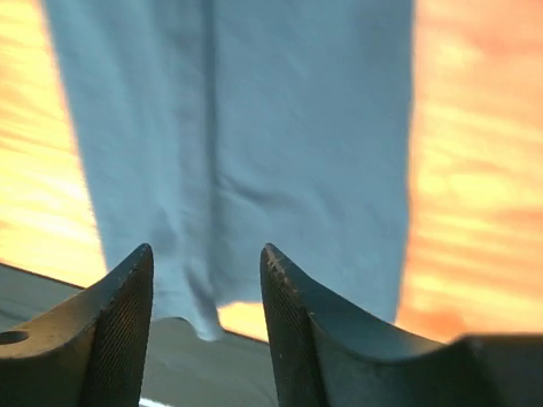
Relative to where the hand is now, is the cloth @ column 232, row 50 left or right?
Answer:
right
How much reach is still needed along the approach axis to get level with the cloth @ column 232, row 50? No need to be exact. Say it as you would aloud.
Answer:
fourteen centimetres
